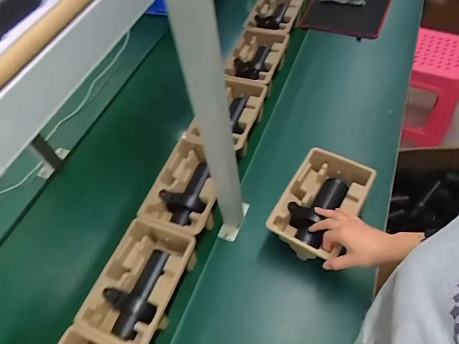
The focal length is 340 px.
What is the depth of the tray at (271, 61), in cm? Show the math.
Edges: (232, 49), (281, 60)
Actual span ≈ 14.8 cm
Span in the image = √((281 − 232)² + (60 − 49)²) = 50 px
Depth = focal length × actual span / span in the image = 340 × 14.8 / 50 = 100.6 cm
